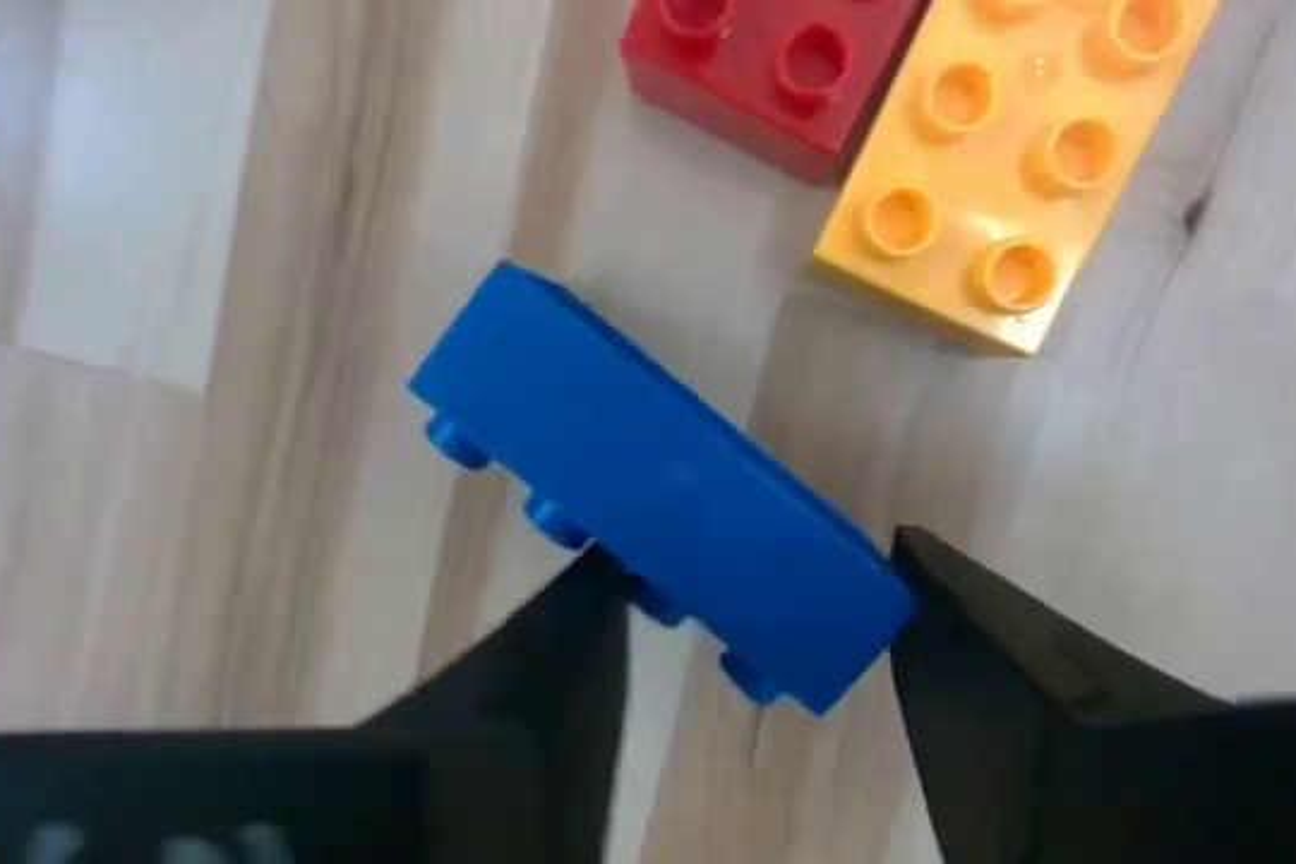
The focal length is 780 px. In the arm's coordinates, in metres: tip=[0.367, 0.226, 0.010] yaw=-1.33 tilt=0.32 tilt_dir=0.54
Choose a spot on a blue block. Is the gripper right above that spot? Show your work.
Blue block: at (637, 517)
Where the gripper would land: (745, 568)
Gap right in the image ≈ -0.012 m
Gap up in the image ≈ 0.010 m
Image right, in the arm's axes = (cos(yaw), sin(yaw)) = (cos(-1.33), sin(-1.33)) = (0.238, -0.971)
Image up, in the arm's axes = (-sin(yaw), cos(yaw)) = (0.971, 0.238)
Move = gap right × image right + gap up × image up = -0.012 × (0.238, -0.971) + 0.010 × (0.971, 0.238) = (0.007, 0.014) m
Target = tip + move = (0.367, 0.226) + (0.007, 0.014) = (0.374, 0.240) m
Distance to move = √(0.007² + 0.014²) = 0.016 m
Lined up (within 0.02 m)? 0.016 < 0.02, so yes
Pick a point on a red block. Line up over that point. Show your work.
Red block: at (769, 61)
Where the gripper would land: (745, 568)
Gap right in the image ≈ 0.003 m
Gap up in the image ≈ 0.066 m
Image right, in the arm's axes = (cos(yaw), sin(yaw)) = (cos(-1.33), sin(-1.33)) = (0.238, -0.971)
Image up, in the arm's axes = (-sin(yaw), cos(yaw)) = (0.971, 0.238)
Move = gap right × image right + gap up × image up = 0.003 × (0.238, -0.971) + 0.066 × (0.971, 0.238) = (0.065, 0.013) m
Target = tip + move = (0.367, 0.226) + (0.065, 0.013) = (0.432, 0.239) m
Distance to move = √(0.065² + 0.013²) = 0.066 m
Lined up to begin with (within 0.02 m)? 0.066 ≥ 0.02, so no
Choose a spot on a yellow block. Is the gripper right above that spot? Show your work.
Yellow block: at (1021, 157)
Where the gripper would land: (745, 568)
Gap right in the image ≈ 0.033 m
Gap up in the image ≈ 0.054 m
Image right, in the arm's axes = (cos(yaw), sin(yaw)) = (cos(-1.33), sin(-1.33)) = (0.238, -0.971)
Image up, in the arm's axes = (-sin(yaw), cos(yaw)) = (0.971, 0.238)
Move = gap right × image right + gap up × image up = 0.033 × (0.238, -0.971) + 0.054 × (0.971, 0.238) = (0.060, -0.019) m
Target = tip + move = (0.367, 0.226) + (0.060, -0.019) = (0.427, 0.207) m
Distance to move = √(0.060² + (-0.019)²) = 0.063 m
Lined up (within 0.02 m)? 0.063 ≥ 0.02, so no
